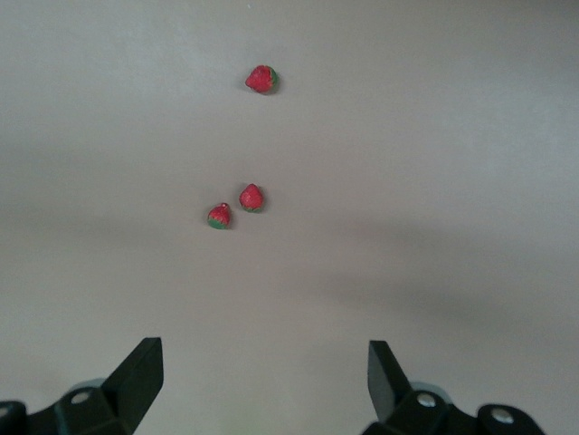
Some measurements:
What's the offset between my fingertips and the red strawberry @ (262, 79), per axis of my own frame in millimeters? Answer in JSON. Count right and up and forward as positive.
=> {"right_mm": -22, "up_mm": 199, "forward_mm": 291}
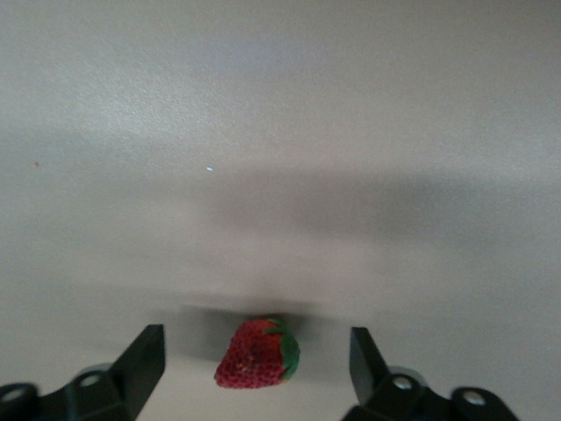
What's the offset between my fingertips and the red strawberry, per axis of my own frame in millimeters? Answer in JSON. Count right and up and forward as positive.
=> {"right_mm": 1, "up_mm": -2, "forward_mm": -15}
